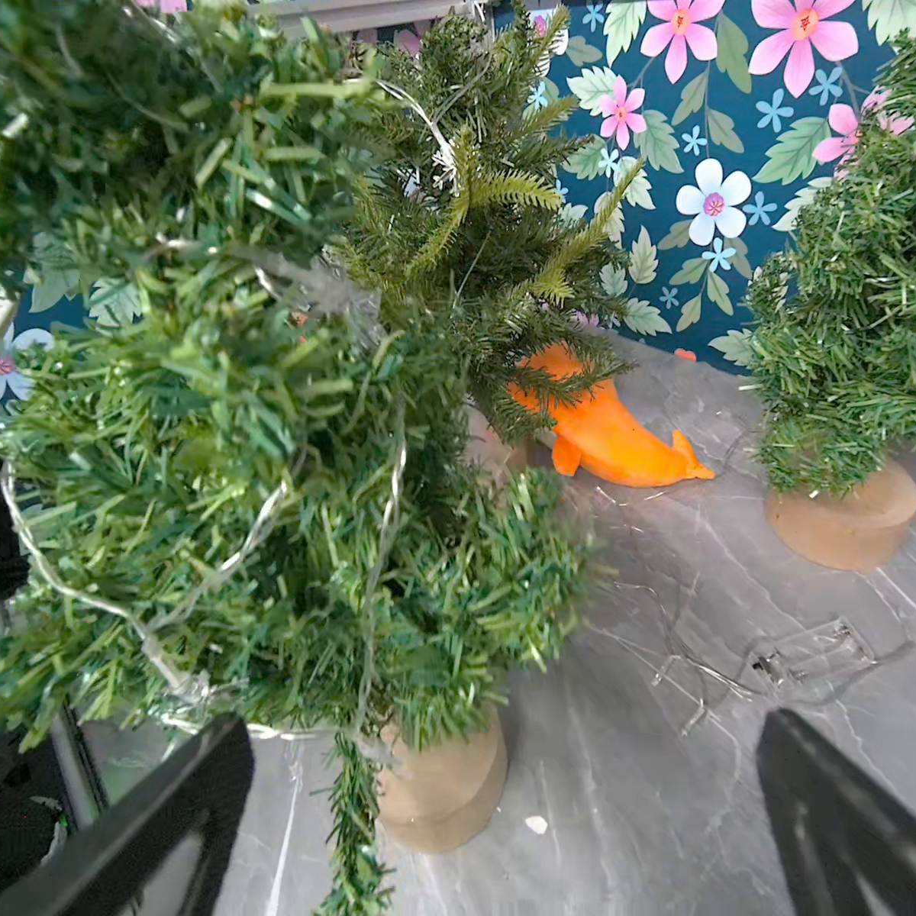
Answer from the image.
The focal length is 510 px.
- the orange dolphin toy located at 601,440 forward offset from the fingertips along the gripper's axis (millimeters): 386
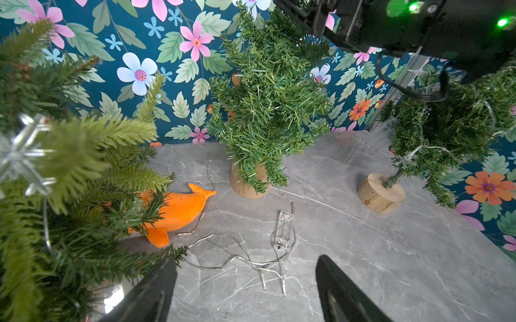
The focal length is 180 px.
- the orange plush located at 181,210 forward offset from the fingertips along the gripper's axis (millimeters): 211
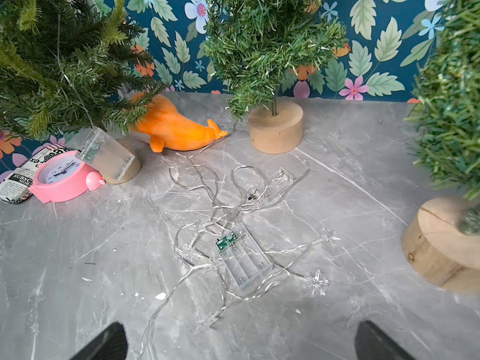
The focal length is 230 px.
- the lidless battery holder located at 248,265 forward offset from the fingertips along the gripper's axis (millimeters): 187
